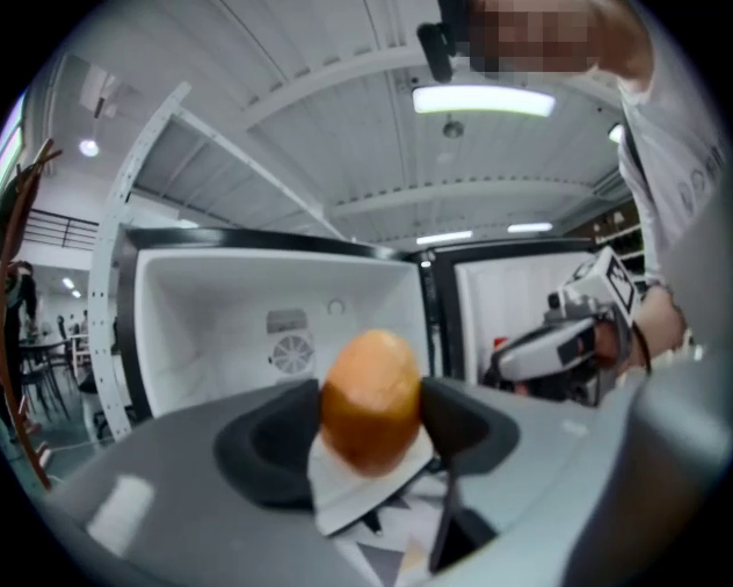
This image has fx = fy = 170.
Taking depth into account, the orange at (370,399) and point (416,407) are 2.9 cm apart.
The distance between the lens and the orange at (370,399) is 7.7 cm.
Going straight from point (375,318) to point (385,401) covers 31.5 cm.
